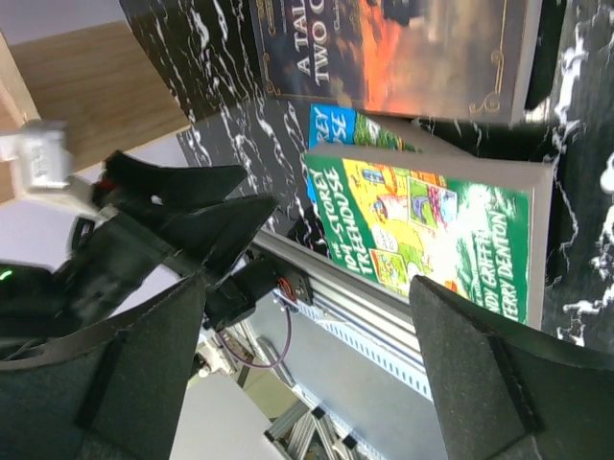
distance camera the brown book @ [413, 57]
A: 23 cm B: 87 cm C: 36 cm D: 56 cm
A
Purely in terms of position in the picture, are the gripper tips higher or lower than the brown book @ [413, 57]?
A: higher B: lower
B
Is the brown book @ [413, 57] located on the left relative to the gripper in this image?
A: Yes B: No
B
